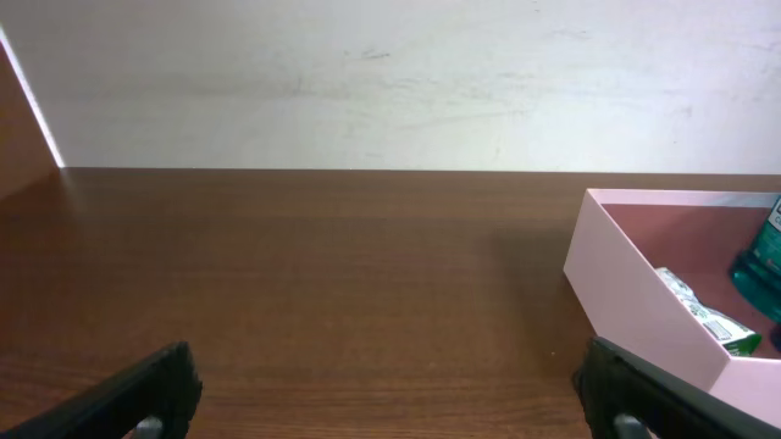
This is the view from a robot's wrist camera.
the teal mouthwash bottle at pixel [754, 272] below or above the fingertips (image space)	above
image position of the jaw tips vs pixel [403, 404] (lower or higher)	higher
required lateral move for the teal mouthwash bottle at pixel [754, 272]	right
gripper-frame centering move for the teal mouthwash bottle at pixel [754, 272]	32 centimeters right, 12 centimeters down
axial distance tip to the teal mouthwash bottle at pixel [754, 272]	22 centimeters
